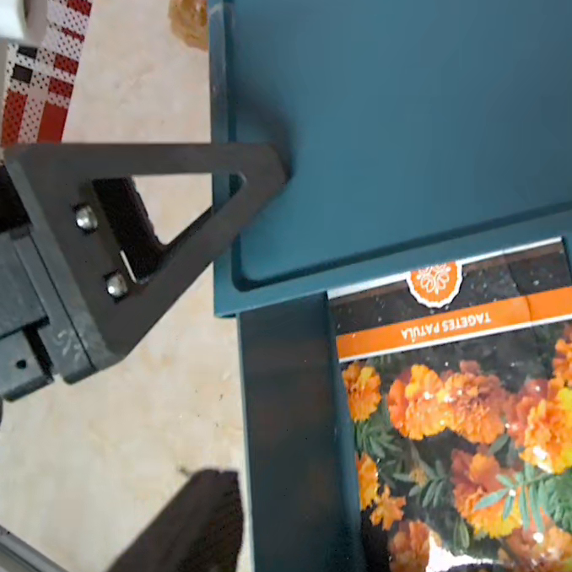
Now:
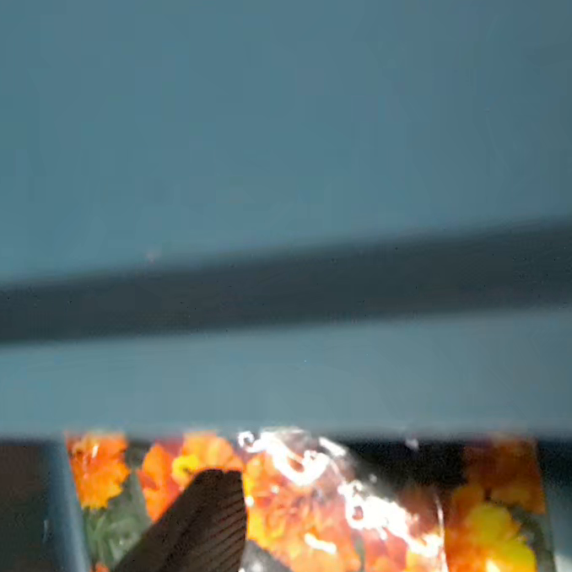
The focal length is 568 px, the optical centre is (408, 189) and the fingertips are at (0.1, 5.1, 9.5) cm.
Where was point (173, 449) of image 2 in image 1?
[406, 380]
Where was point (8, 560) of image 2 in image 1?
[309, 458]
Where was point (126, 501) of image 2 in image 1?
[378, 415]
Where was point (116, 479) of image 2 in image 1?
[373, 403]
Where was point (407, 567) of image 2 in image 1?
[528, 425]
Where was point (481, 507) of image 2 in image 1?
[563, 390]
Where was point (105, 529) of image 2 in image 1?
[367, 431]
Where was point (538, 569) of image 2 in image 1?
out of view
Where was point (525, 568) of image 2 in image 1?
out of view
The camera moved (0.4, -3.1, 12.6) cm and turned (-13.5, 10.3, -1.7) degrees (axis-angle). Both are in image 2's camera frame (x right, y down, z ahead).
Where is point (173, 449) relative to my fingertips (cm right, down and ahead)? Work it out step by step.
Same point in image 1: (406, 380)
Lens distortion: small
With the camera's turn undone = (406, 380) rotated by (13.5, -10.3, 1.7) degrees = (301, 240)
Disparity in y = 240 - 449 = -209 px
Pixels from centre = 240 - 189 = 51 px
Depth = (focal length * move down - pixels from centre * move ahead) / disparity = (568 * (-3.1) - 51 * 12.6) / (-209) = (-1760.8 - 642.6) / (-209) = -2403.4 / (-209) = 11.5 cm
Right of the camera: about -4.8 cm
Down from the camera: about 4.9 cm
Offset = (right, down, depth) - fingertips = (-4.8, 4.9, 11.5) - (0.1, 5.1, 9.5) = (-4.9, -0.2, 2.0) cm
Between the fingers? no
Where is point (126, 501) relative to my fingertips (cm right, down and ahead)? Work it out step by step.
Same point in image 1: (378, 415)
Lens distortion: small
With the camera's turn undone = (378, 415) rotated by (13.5, -10.3, 1.7) degrees = (274, 272)
Disparity in y = 272 - 501 = -229 px
Pixels from centre = 272 - 189 = 83 px
Depth = (focal length * move down - pixels from centre * move ahead) / disparity = (568 * (-3.1) - 83 * 12.6) / (-229) = (-1760.8 - 1045.8) / (-229) = -2806.6 / (-229) = 12.3 cm
Right of the camera: about -6.1 cm
Down from the camera: about 6.3 cm
Offset = (right, down, depth) - fingertips = (-6.1, 6.3, 12.3) - (0.1, 5.1, 9.5) = (-6.2, 1.2, 2.8) cm
Between the fingers? no
